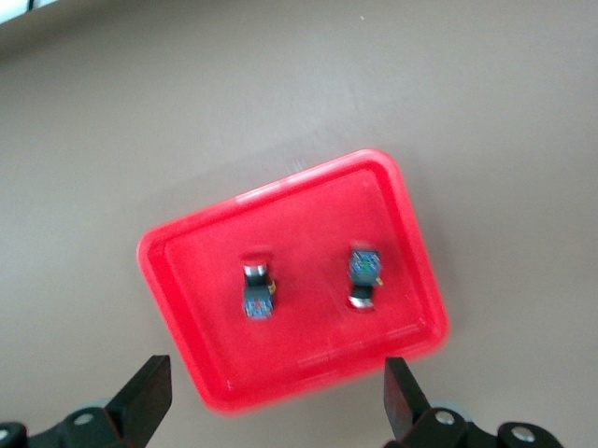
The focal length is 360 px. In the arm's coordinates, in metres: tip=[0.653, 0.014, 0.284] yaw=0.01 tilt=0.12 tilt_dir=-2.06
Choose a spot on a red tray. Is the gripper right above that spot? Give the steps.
Red tray: pixel (304, 219)
Where the gripper would land: (307, 232)
Gap right in the picture ≈ -0.004 m
Gap up in the picture ≈ 0.016 m
Picture right, in the arm's axes = (cos(yaw), sin(yaw)) = (cos(0.01), sin(0.01)) = (1.000, 0.010)
Picture up, in the arm's axes = (-sin(yaw), cos(yaw)) = (-0.010, 1.000)
Move = gap right * picture right + gap up * picture up = -0.004 * (1.000, 0.010) + 0.016 * (-0.010, 1.000) = (-0.004, 0.016) m
Target = tip + move = (0.653, 0.014) + (-0.004, 0.016) = (0.649, 0.030) m
Length of the move = sqrt((-0.004)^2 + 0.016^2) = 0.016 m
Lined up (within 0.02 m)? 0.016 < 0.02, so yes
